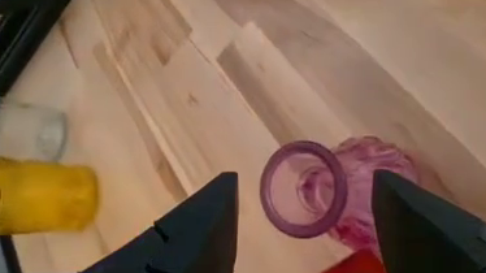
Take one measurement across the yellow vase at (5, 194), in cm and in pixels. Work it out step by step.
Physical size: about 6.1 cm
Endpoints: (5, 159), (5, 233)
Apparent size = 233 - 159 = 74 px
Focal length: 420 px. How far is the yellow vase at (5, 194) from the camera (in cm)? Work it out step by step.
Distance from the camera = focal length * physical size / apparent size = 420 * 6.1 / 74 = 34.6 cm
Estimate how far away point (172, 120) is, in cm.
36.1
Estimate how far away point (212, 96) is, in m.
0.342
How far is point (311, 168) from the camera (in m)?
0.172
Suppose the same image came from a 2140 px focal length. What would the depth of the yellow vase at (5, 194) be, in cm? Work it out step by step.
Distance from the camera = focal length * physical size / apparent size = 2140 * 6.1 / 74 = 176.4 cm
